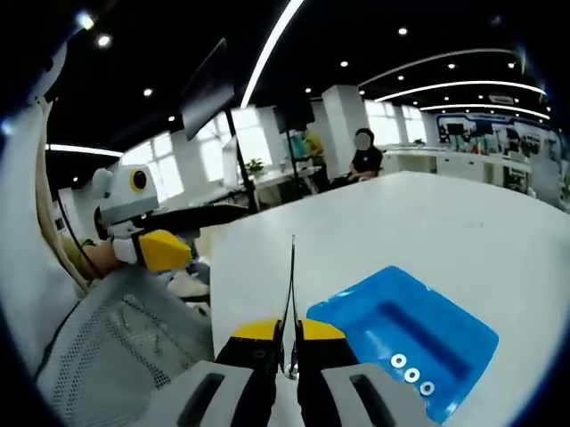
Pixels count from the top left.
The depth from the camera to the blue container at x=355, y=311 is 20 cm.
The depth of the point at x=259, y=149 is 404 cm.
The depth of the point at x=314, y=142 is 232 cm.
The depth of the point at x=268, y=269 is 36 cm.
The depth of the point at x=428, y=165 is 256 cm.
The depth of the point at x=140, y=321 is 15 cm.
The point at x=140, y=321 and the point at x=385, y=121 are 609 cm apart.
